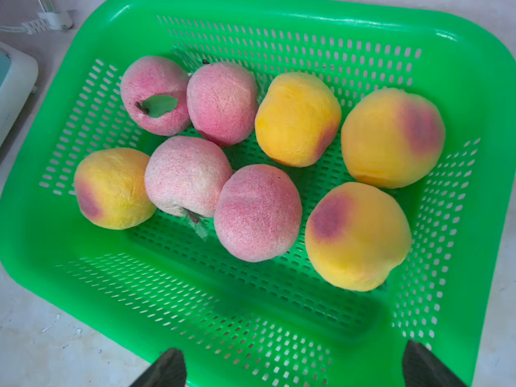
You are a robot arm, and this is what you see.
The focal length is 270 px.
(1) Where along the depth axis is the round fuzzy pink peach @ (154, 76), counting from the camera in inches?
Solution: 10.4 inches
(2) Using depth, how far is the green basket @ (292, 347) from the round fuzzy pink peach @ (154, 76) in inches?
Solution: 10.5 inches
(3) How far is the green basket @ (292, 347) from where the picture was taken in inches?
Solution: 8.5 inches
(4) To grasp the yellow peach @ (356, 232), what opening width is needed in inches?
Solution: 2.7 inches
(5) Estimate the distance between the camera and the yellow peach @ (356, 232). [inches]
Solution: 7.2 inches
